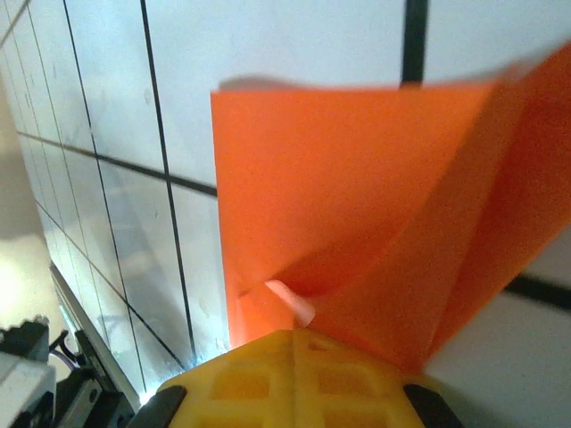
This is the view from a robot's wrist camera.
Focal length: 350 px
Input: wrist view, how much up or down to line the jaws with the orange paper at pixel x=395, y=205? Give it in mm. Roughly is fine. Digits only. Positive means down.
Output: -46
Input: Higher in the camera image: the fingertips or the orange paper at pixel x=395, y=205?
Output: The orange paper at pixel x=395, y=205.
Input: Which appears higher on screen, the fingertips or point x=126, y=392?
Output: The fingertips.
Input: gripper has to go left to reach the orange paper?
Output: No.
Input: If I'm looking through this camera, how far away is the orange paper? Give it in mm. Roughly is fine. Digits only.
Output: 63
